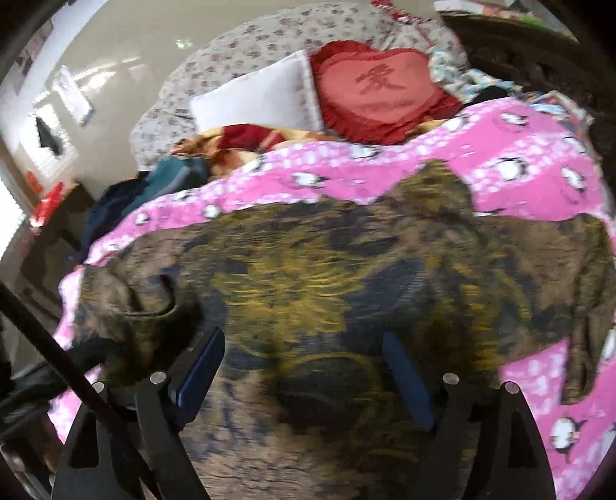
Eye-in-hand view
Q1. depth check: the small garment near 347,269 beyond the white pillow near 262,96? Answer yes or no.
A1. No.

